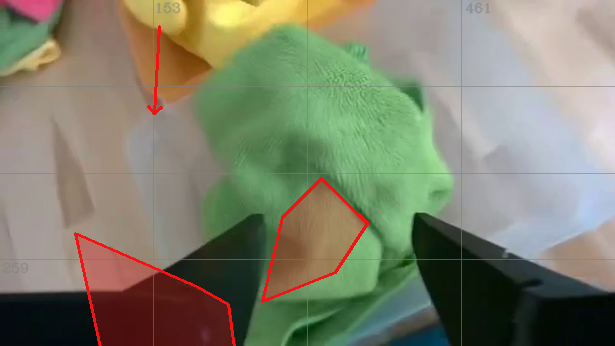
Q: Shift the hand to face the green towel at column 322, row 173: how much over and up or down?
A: left by 0.6 cm, up by 0.4 cm
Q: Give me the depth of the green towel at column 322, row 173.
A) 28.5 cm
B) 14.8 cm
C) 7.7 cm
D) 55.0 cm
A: B)
